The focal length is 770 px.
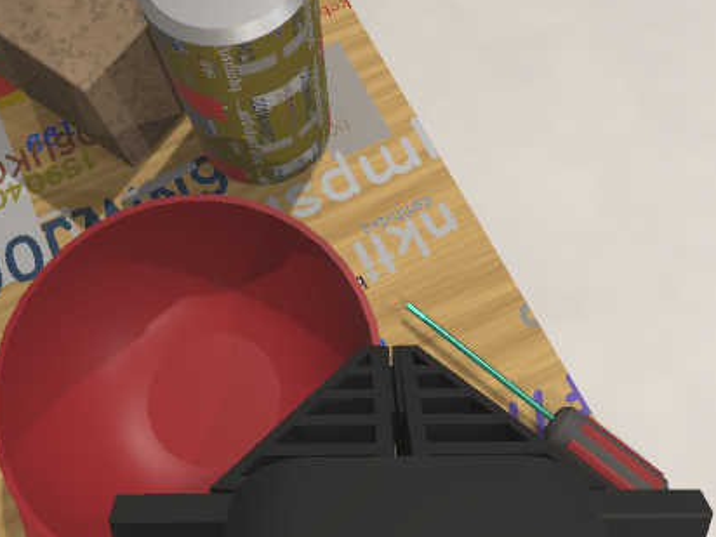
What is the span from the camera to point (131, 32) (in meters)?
0.320

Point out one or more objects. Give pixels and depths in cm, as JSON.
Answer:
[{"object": "screwdriver", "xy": [577, 433], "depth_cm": 31.6}, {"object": "bowl", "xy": [164, 357], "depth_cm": 34.5}, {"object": "can", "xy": [242, 49], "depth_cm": 26.7}, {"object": "box", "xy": [58, 30], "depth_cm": 32.1}]

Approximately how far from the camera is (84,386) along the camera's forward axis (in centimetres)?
32.7

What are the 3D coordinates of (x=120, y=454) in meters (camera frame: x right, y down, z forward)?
(-0.101, 0.079, 0.326)

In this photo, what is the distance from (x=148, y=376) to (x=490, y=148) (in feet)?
0.642

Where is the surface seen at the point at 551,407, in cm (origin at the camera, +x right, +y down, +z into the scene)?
(8.4, 6.0, 33.9)

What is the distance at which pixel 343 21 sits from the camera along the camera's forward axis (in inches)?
15.98

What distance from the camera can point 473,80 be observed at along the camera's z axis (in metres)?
0.393

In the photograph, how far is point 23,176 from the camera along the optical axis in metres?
0.380

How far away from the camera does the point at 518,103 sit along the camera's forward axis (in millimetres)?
389

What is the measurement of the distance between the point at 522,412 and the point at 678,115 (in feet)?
0.559

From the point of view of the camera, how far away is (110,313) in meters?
0.334

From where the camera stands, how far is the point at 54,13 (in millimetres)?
324

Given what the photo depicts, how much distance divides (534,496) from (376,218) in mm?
269

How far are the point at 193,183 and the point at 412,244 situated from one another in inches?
4.40
